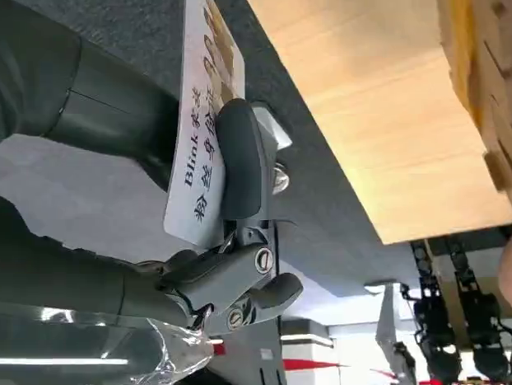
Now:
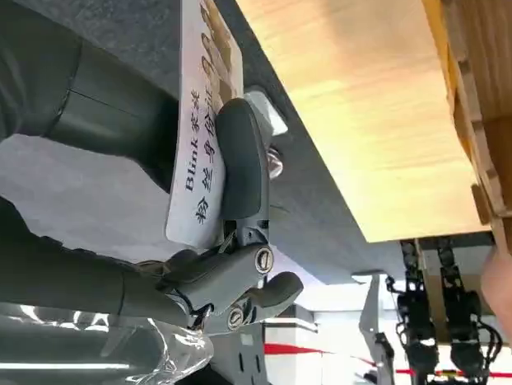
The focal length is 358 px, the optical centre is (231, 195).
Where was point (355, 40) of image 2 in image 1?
[362, 44]
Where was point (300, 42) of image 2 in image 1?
[311, 49]
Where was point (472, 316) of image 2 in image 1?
[492, 320]
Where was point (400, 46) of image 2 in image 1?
[405, 47]
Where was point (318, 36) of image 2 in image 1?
[329, 43]
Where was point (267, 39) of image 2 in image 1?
[281, 48]
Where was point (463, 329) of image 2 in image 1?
[484, 333]
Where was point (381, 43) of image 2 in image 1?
[387, 45]
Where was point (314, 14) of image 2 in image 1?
[324, 22]
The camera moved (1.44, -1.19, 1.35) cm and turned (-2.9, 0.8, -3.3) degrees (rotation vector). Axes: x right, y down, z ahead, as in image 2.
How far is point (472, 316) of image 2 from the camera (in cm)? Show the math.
Same point in image 1: (492, 320)
Lens distortion: small
Corrected for the turn = (492, 320) rotated by (2.9, -0.8, 3.3) degrees = (473, 313)
Disparity in y = 313 - 316 = -3 px, too small to triangulate
Estimated depth ~ 168.6 cm
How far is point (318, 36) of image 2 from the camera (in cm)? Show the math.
Same point in image 1: (329, 43)
Lens distortion: small
Corrected for the turn = (329, 43) rotated by (2.9, -0.8, 3.3) degrees = (335, 28)
Disparity in x = 335 - 318 = 17 px
Pixels from centre = 335 - 231 = 104 px
Depth = (focal length * move right - pixels from centre * move ahead) / disparity = (358 * 1.44 - 104 * 1.35) / 17 = (515.52 - 140.4) / 17 = 375.12 / 17 = 22.1 cm
